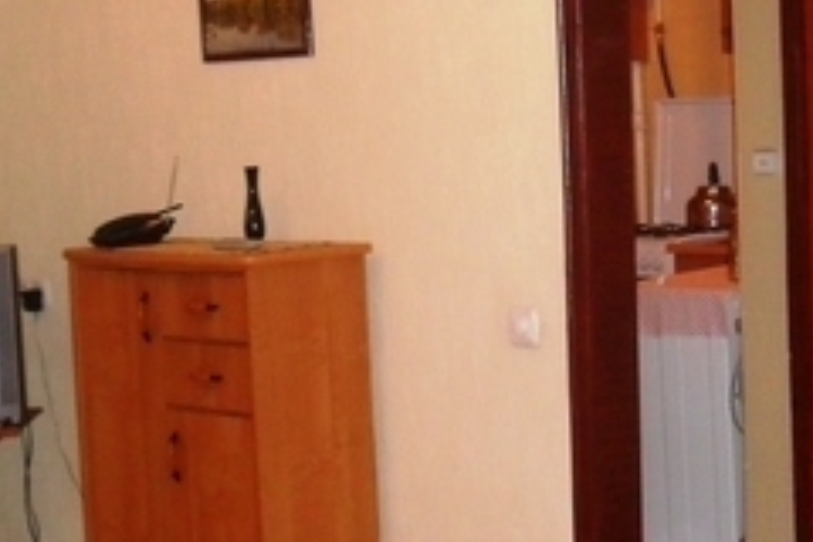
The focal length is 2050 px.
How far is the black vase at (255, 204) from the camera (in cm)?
495.0
